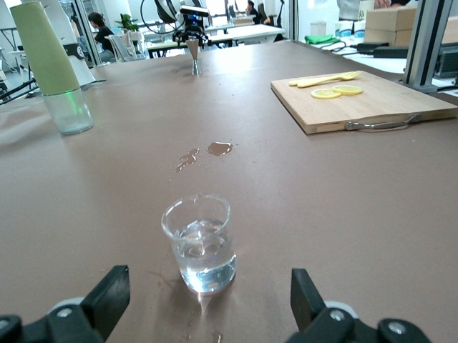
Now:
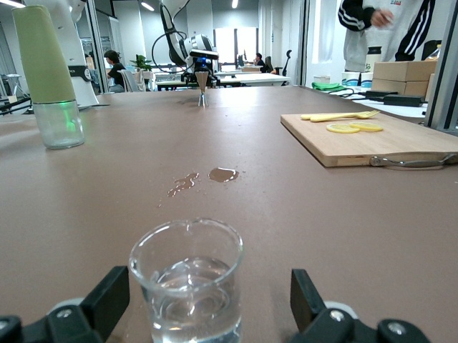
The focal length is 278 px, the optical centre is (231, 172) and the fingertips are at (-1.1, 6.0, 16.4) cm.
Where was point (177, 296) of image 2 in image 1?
[193, 243]
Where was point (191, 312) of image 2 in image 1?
[203, 253]
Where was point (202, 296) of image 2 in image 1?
[208, 243]
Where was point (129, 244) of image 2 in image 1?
[153, 216]
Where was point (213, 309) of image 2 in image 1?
[215, 249]
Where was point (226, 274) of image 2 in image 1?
[221, 227]
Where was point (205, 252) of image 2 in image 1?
[208, 215]
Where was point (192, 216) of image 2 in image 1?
[197, 189]
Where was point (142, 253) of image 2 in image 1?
[168, 219]
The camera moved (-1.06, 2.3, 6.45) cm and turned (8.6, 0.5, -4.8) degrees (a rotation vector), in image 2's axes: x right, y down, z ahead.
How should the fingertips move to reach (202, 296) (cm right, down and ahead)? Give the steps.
Match in image 1: (208, 243)
Lens distortion: small
Corrected for the turn = (208, 243) rotated by (-8.6, -0.5, 4.8) degrees = (196, 287)
Parallax in y = 287 - 296 = -9 px, too small to triangulate
Depth ~ 16.2 cm
Right of the camera = (x - centre x) * depth / focal length = (202 - 231) * 16.2 / 278 = -1.7 cm
Down from the camera = (y - centre y) * depth / focal length = (296 - 172) * 16.2 / 278 = 7.2 cm
From the fingertips = (right, down, depth) - fingertips = (-1.7, 7.2, 16.2) - (-1.1, 6.0, 16.4) = (-0.6, 1.2, -0.2) cm
Between the fingers? maybe
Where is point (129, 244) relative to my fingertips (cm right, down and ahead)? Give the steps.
Match in image 1: (153, 216)
Lens distortion: small
Corrected for the turn = (153, 216) rotated by (-8.6, -0.5, 4.8) degrees = (142, 253)
Parallax in x = 142 - 129 = 13 px
Pixels from centre = 142 - 231 = -89 px
Depth = (focal length * move right - pixels from centre * move ahead) / parallax = (278 * (-1.06) - (-89) * 6.45) / 13 = (-294.68 - (-574.05)) / 13 = 279.37 / 13 = 21.5 cm
Right of the camera = (x - centre x) * depth / focal length = (129 - 231) * 21.5 / 278 = -7.9 cm
Down from the camera = (y - centre y) * depth / focal length = (244 - 172) * 21.5 / 278 = 5.6 cm
From the fingertips = (right, down, depth) - fingertips = (-7.9, 5.6, 21.5) - (-1.1, 6.0, 16.4) = (-6.8, -0.4, 5.1) cm
Between the fingers? no
